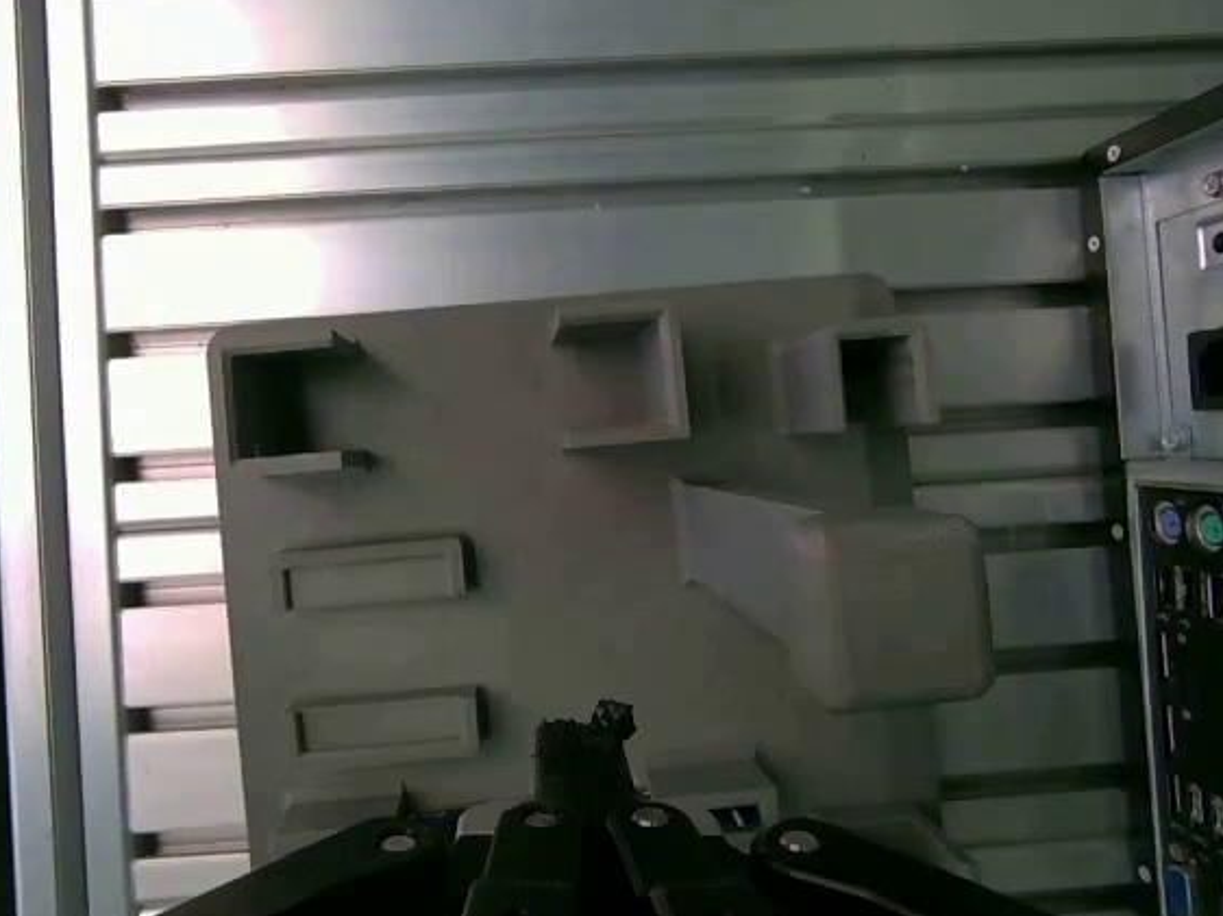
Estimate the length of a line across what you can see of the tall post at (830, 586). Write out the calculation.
Actual size ≈ 2.8 cm
Endpoints: (819, 697), (838, 518)
Size in pixels = √((838 − 819)² + (697 − 518)²) = 180 px
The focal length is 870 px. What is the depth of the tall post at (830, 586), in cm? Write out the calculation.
Distance = focal length × actual size ÷ size in pixels = 870 × 2.8 ÷ 180 = 13.5 cm
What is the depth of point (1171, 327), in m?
0.264
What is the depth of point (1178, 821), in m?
0.257
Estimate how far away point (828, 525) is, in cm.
13.4
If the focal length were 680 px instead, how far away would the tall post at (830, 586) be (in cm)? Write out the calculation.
Distance = focal length × actual size ÷ size in pixels = 680 × 2.8 ÷ 180 = 10.6 cm
